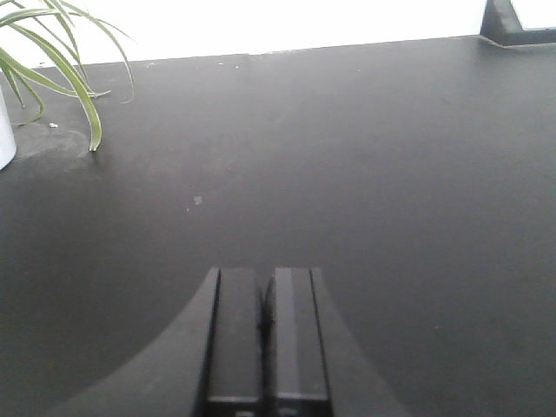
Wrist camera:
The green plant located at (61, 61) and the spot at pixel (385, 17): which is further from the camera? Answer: The spot at pixel (385, 17).
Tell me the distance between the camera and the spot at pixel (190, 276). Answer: 12.6 inches.
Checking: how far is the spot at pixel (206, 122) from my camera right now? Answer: 22.3 inches.
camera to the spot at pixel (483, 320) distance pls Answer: 10.5 inches.
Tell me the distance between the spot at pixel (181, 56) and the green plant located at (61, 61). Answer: 13.6 inches.
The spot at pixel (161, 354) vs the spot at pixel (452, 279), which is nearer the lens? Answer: The spot at pixel (161, 354).
